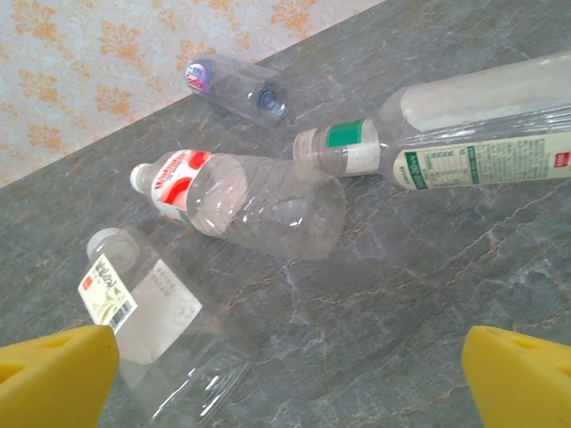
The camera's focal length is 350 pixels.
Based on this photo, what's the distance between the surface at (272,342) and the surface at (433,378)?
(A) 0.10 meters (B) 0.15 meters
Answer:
A
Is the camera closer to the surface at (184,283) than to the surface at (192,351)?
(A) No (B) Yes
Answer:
A
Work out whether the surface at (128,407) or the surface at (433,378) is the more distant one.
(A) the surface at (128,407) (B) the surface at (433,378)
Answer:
A
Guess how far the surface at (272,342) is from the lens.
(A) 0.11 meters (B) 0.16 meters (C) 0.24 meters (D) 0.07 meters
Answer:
C
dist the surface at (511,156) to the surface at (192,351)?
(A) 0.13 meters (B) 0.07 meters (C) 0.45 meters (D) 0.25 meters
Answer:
D
